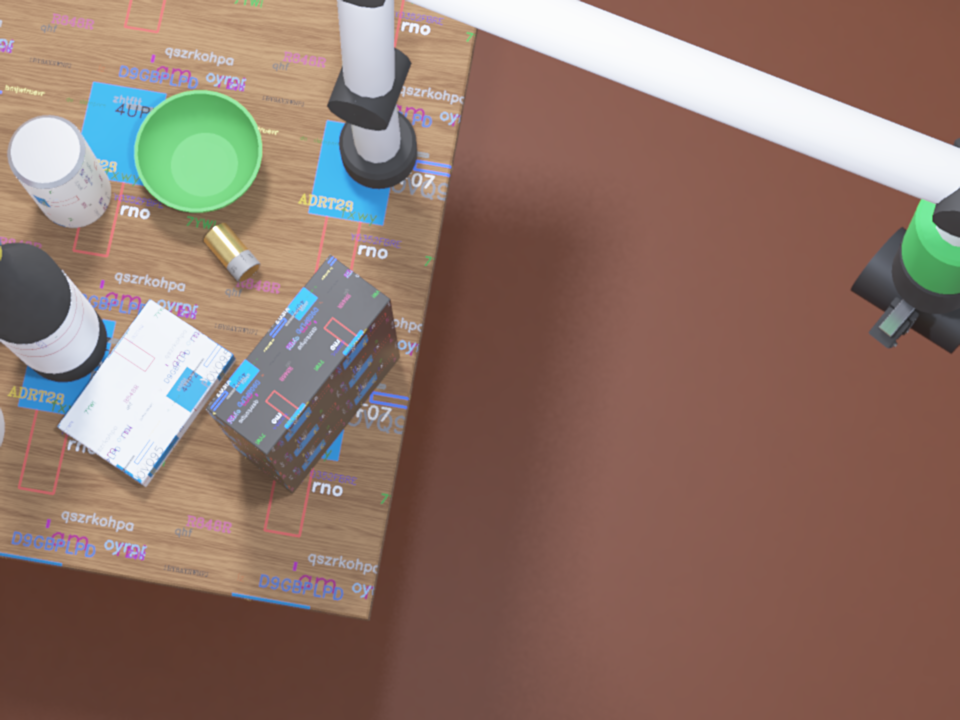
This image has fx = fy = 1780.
From where the picture was taken, the box seen at (147,393) is about 1.6 meters away.
As the crow flies, the bowl seen at (198,151) to the battery seen at (232,252) is 0.1 meters.
Of the two, the point at (176,323) and the point at (419,385), the one nearest the camera is the point at (176,323).
Between the point at (777,73) and the point at (77,334), the more distant from the lens is the point at (777,73).
For the bowl seen at (198,151) versus the point at (933,295), closer to the camera is the point at (933,295).
Going straight from the point at (419,385) to the box seen at (147,393) covers 0.8 meters.
The distance from the camera to the battery seen at (232,252) is 1.6 meters.
